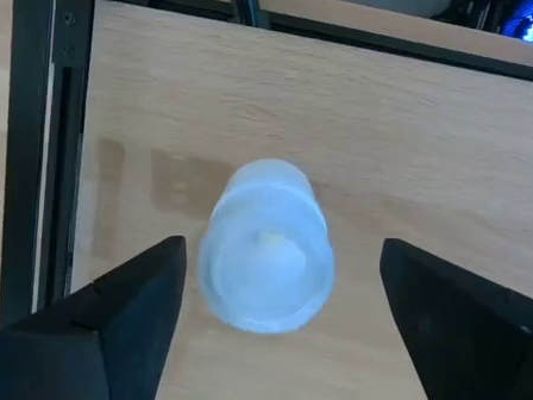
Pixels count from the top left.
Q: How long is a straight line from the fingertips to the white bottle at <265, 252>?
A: Estimated at 26 mm.
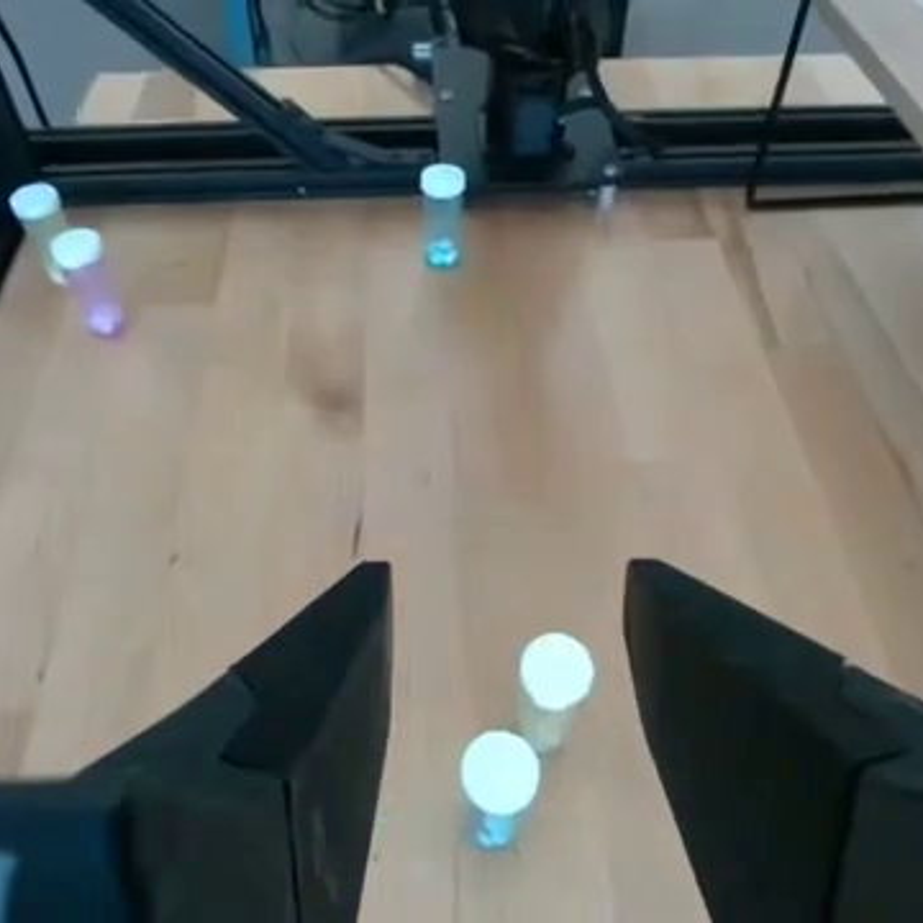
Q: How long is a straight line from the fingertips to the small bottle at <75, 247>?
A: Estimated at 444 mm.
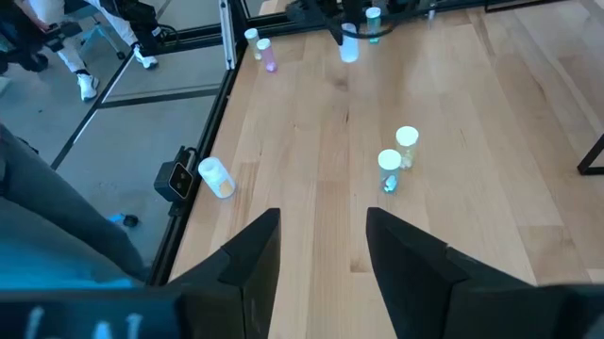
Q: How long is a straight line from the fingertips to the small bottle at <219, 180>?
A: Estimated at 347 mm.
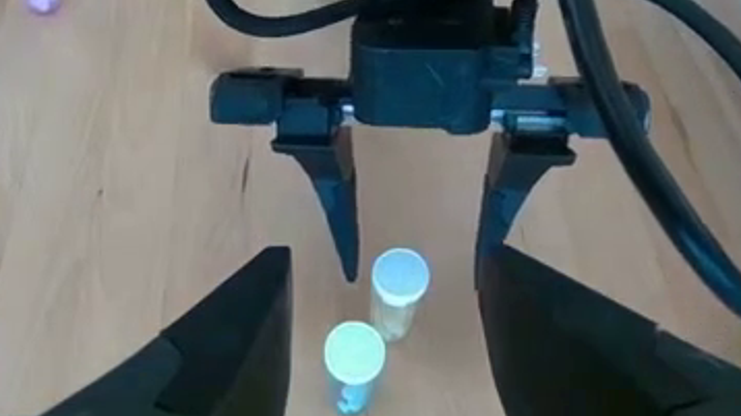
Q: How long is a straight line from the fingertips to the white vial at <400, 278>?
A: Estimated at 210 mm.
